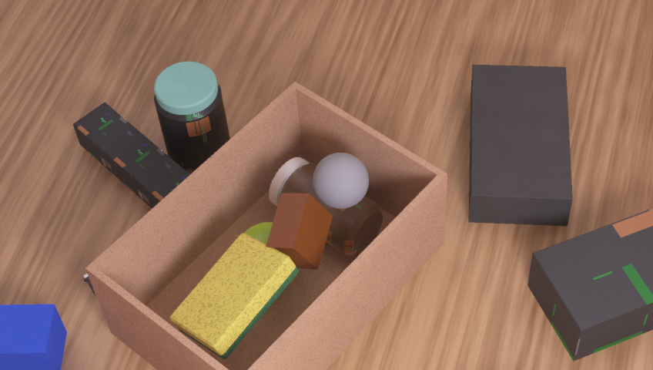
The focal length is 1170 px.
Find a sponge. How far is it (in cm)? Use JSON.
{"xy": [234, 295], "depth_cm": 110.1}
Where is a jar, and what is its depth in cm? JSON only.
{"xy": [190, 112], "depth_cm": 124.4}
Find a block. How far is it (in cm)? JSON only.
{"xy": [300, 230], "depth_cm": 111.8}
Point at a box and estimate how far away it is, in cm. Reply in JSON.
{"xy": [128, 154], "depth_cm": 129.2}
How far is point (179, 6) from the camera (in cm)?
148.5
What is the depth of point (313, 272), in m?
1.227
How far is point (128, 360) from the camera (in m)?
1.178
